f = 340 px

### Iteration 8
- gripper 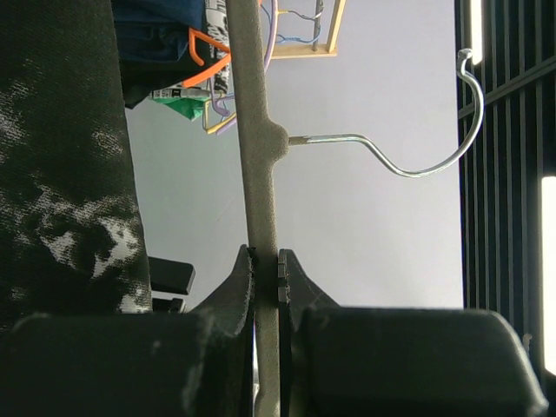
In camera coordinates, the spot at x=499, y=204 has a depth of 247.6 centimetres.

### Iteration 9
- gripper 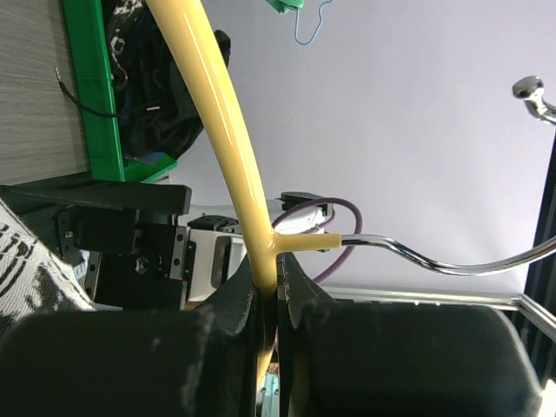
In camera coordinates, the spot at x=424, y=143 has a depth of 79.7 centimetres.
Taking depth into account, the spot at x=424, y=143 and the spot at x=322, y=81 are 27.9 centimetres apart.
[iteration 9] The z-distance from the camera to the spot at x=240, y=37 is 78.1 centimetres.
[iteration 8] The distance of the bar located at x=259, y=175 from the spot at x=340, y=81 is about 80.6 centimetres.
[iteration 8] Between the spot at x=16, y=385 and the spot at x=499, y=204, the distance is 294.5 centimetres.
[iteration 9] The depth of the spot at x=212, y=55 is 6.9 centimetres.
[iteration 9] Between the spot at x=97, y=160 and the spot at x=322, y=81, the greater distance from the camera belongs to the spot at x=322, y=81.
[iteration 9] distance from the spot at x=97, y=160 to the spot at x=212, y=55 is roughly 55.9 centimetres
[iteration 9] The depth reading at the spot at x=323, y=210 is 57.8 centimetres.
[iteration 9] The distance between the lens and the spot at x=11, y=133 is 41.1 centimetres.
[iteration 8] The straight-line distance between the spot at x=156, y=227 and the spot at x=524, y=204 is 234.3 centimetres.
